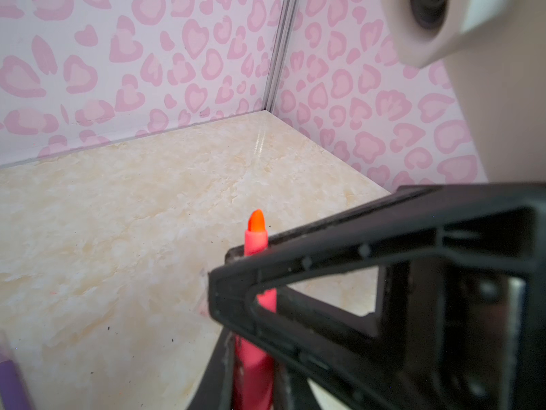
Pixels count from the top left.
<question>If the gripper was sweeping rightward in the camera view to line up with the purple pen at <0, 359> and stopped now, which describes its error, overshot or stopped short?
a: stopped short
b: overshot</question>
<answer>b</answer>
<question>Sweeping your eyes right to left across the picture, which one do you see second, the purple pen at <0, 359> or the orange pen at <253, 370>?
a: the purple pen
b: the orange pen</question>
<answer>a</answer>
